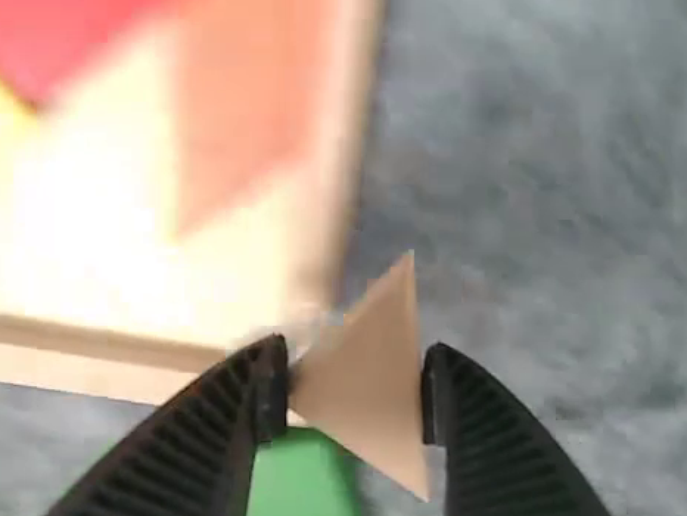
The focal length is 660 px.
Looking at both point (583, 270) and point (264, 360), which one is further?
point (583, 270)

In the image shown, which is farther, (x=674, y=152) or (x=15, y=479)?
(x=15, y=479)

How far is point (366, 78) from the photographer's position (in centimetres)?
13.2

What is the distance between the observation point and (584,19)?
13.0cm

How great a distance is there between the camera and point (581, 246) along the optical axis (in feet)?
0.479

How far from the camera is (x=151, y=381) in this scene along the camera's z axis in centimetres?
14.9

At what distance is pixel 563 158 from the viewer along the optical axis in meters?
0.140

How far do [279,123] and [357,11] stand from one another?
2.5 cm

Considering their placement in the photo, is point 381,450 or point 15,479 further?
point 15,479

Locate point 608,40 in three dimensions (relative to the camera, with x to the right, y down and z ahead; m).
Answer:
(0.052, -0.043, 0.131)

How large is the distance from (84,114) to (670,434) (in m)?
0.152

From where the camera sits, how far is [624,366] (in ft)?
0.510

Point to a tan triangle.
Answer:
[366, 373]

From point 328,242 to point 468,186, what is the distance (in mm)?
33

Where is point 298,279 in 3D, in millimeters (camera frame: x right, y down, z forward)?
(-10, 5, 144)

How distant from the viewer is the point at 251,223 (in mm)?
140

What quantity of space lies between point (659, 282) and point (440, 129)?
0.061m

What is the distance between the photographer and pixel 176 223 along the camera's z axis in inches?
5.66
